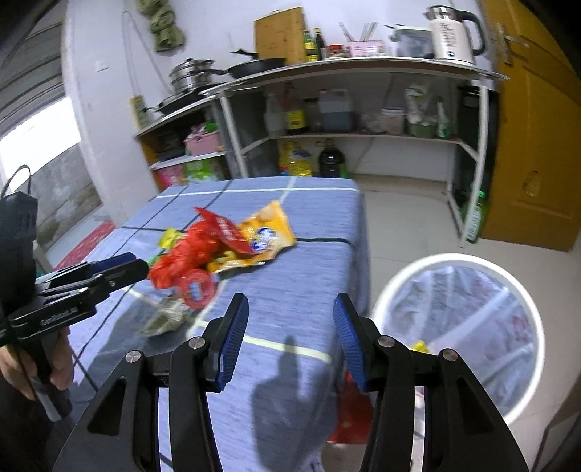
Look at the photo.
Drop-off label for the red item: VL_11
(1) Checking: how far is the surface at column 338, row 149 from my camera right now, in mm? Leave out the unit.
Solution: 1140
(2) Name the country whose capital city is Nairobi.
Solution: Nairobi is the capital of Kenya.
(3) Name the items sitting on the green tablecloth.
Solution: The tablecloth is blue, not green; it holds red, yellow and other small items.
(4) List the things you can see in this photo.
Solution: A blue-covered table with a pile of red and yellow items, a round white tub with a clear plastic liner, a shelf with bottles, pans and a kettle, a wooden door, and a black gripper.
(5) What's the range from the camera to the bin seen at column 458, row 326, in mm? Leave out the unit.
Solution: 253
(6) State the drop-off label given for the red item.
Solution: VL_11
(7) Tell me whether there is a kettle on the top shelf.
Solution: Yes, there is.
